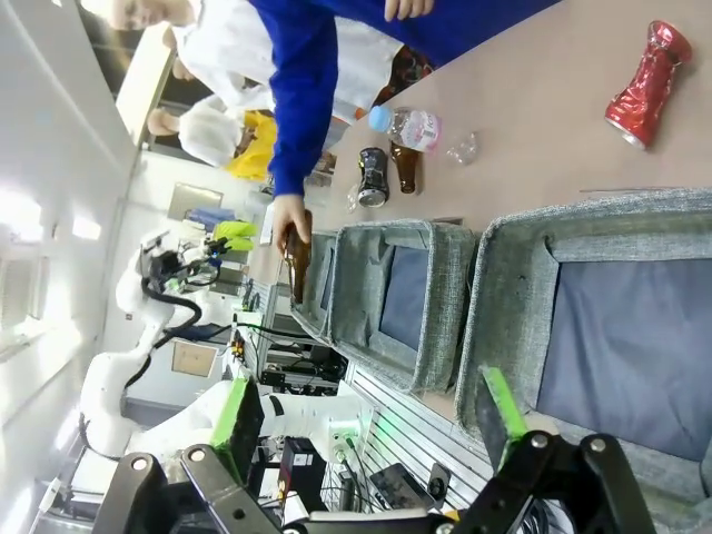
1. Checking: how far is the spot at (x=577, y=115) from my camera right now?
Its depth is about 39.6 cm.
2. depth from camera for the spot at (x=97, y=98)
Approximately 319.7 cm.
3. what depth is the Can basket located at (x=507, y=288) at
41.5 cm, roughly.
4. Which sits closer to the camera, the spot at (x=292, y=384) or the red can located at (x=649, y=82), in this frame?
Looks like the red can located at (x=649, y=82).
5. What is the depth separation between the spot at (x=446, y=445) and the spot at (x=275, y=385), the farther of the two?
Something like 167.6 cm.
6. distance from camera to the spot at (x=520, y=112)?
Roughly 49.0 cm.
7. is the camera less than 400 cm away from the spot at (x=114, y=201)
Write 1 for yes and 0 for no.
0
